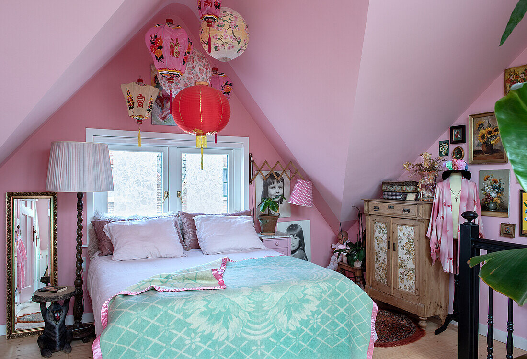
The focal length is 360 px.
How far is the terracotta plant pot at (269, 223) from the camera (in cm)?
396.7
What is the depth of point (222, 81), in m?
3.549
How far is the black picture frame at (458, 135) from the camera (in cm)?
335.8
